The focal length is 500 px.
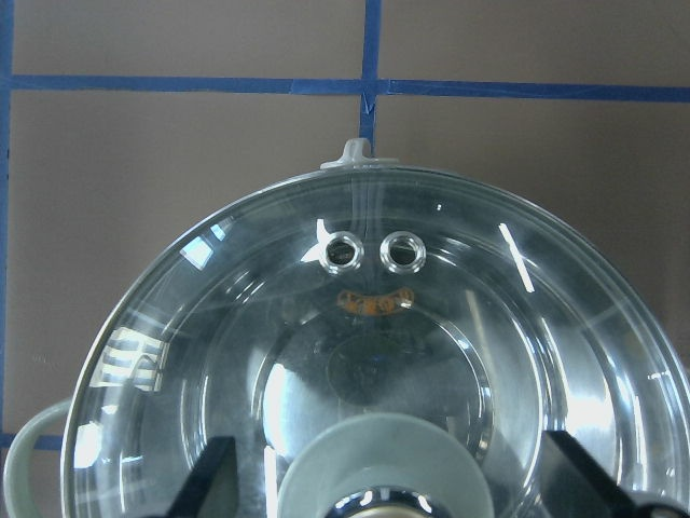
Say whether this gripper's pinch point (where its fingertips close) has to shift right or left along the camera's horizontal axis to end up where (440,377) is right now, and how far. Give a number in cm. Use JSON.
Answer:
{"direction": "right", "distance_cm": 3.4}

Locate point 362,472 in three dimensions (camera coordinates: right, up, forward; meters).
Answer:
(0.003, -0.065, 0.149)

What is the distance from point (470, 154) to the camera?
0.321 m

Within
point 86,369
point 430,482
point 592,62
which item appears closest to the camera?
point 430,482

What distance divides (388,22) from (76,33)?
206 mm

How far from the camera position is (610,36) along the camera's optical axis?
0.319m

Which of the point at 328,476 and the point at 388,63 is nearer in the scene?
the point at 328,476

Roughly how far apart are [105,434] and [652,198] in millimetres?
333

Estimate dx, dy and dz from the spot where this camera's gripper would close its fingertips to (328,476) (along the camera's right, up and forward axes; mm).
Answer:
(-18, -8, -6)

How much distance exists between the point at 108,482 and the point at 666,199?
1.136 feet

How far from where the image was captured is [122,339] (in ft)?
0.621

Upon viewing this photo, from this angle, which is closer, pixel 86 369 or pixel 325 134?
pixel 86 369

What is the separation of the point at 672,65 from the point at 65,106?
395 millimetres

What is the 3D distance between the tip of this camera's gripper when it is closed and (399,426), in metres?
0.009

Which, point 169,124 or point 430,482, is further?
point 169,124

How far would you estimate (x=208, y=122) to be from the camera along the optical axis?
1.066ft

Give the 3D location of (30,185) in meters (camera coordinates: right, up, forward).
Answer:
(-0.212, 0.047, 0.328)

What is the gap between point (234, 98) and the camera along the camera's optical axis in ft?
1.065

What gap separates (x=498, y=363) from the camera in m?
0.240

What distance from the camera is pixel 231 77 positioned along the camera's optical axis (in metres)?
0.324

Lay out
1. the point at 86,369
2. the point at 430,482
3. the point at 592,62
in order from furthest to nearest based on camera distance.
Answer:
the point at 592,62 → the point at 86,369 → the point at 430,482

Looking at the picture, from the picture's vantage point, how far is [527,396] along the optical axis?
0.774ft

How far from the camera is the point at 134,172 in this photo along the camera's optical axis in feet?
1.070

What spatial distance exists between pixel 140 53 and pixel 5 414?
0.255 meters

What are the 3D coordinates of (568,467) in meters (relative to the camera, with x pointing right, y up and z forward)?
(0.056, -0.054, 0.127)

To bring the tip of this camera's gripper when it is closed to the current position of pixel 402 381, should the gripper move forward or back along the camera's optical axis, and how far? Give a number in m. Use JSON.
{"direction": "forward", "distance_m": 0.094}

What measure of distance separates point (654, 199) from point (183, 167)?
12.02 inches
